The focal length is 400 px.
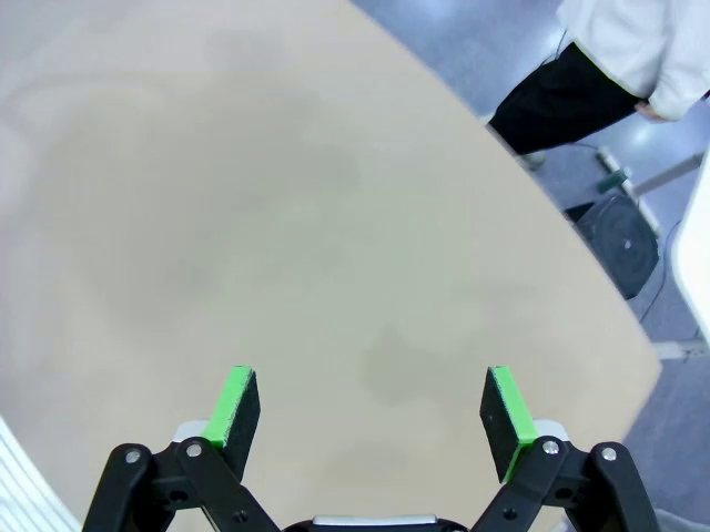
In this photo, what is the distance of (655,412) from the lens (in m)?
1.384

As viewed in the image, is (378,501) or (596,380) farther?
(596,380)

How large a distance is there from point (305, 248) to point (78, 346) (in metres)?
0.238

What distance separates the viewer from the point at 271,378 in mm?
335

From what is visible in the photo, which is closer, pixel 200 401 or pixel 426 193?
pixel 200 401

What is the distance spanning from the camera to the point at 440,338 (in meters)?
0.367

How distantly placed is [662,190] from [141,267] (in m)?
2.222

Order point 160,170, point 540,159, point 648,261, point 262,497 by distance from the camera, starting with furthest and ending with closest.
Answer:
1. point 540,159
2. point 648,261
3. point 160,170
4. point 262,497

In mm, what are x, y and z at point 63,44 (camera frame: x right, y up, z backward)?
(-376, 296, -350)

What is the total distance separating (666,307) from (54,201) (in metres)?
2.113

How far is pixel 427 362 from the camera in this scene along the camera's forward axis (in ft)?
1.184

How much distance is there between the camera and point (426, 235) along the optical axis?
1.254 feet

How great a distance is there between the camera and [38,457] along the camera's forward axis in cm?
27.8

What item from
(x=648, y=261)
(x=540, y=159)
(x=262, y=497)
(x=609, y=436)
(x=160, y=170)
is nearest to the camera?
(x=262, y=497)

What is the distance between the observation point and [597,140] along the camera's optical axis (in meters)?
1.590

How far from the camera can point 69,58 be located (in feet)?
1.144

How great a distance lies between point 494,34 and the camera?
5.247ft

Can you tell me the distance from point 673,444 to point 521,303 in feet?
6.086

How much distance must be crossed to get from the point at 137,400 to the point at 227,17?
42.8cm

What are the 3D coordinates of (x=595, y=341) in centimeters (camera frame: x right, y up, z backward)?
(26.9, -7.4, -39.7)

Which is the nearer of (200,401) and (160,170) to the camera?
(200,401)

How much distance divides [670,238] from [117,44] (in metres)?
2.198

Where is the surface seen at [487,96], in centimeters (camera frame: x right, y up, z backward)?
(54.3, 75.1, -151.1)
